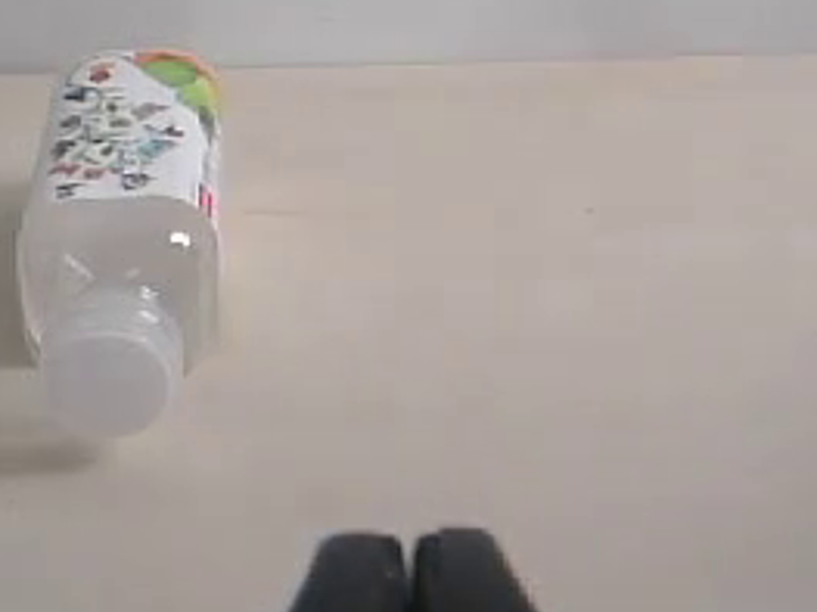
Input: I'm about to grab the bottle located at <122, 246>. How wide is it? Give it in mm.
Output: About 57 mm.
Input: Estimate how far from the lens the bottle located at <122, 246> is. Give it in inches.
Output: About 17.6 in.
